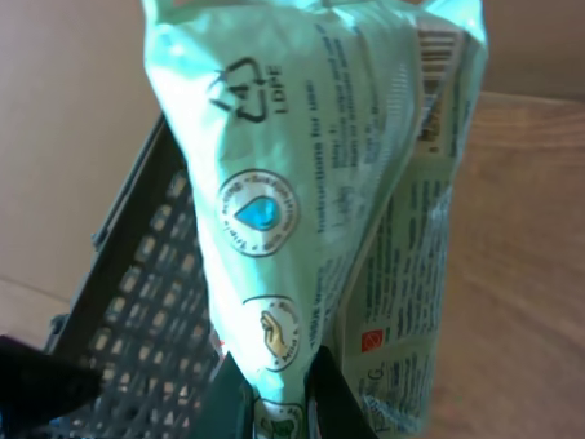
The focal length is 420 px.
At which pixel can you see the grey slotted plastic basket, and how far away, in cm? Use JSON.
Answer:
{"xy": [143, 320], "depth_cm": 46.7}

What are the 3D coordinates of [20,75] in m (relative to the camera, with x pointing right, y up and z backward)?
(-0.511, 0.270, -0.775)

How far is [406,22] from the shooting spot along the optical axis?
0.261 feet

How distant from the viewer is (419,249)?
0.321 ft

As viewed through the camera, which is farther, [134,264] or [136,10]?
[136,10]

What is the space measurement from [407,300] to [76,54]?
873 mm

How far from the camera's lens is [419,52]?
8.1 cm

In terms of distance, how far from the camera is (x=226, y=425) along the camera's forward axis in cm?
6.3

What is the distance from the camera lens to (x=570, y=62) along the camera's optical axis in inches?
11.43

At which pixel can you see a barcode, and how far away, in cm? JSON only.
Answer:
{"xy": [439, 53], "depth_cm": 8.4}

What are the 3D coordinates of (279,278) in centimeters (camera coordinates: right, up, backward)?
(-0.2, -0.9, -6.5)

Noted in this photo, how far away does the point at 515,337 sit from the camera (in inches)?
11.52

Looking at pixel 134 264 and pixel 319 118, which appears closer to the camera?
pixel 319 118

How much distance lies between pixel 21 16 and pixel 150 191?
1.904ft

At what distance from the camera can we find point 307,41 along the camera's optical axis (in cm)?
6.6

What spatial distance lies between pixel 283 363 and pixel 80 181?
2.899 ft

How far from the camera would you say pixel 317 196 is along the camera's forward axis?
6.6 cm

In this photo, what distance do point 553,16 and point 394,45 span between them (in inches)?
9.68

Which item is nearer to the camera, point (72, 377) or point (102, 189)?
point (72, 377)
